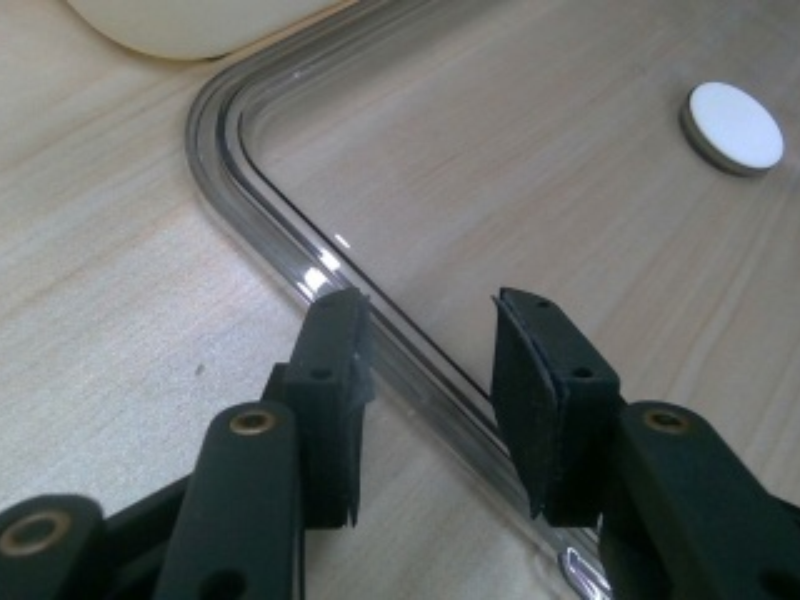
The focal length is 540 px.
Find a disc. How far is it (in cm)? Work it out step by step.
Position in the image: (733, 126)
Edge pixels: (689, 93), (774, 166)
Size in pixels = sqrt((774 - 689)^2 + (166 - 93)^2) = 112 px
Physical size ≈ 3.6 cm
Depth = focal length * physical size / size in pixels = 540 * 3.6 / 112 = 17.4 cm
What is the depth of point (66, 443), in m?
0.096
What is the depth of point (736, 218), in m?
0.169
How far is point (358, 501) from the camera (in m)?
0.100
